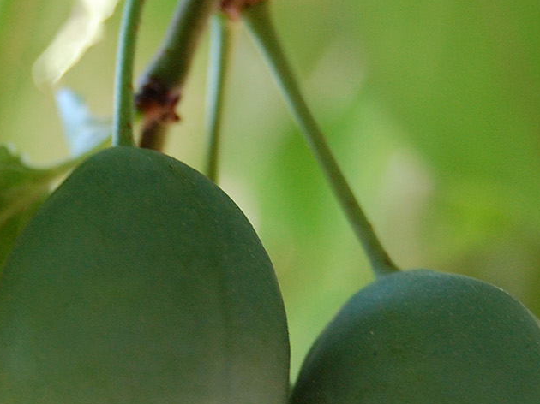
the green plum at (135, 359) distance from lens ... 0.116 meters
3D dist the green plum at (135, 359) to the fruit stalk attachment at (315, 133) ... 0.047 meters
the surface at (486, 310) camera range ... 0.129 meters
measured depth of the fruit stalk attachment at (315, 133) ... 0.155 meters
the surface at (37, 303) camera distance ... 0.120 meters
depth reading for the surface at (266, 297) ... 0.124 meters
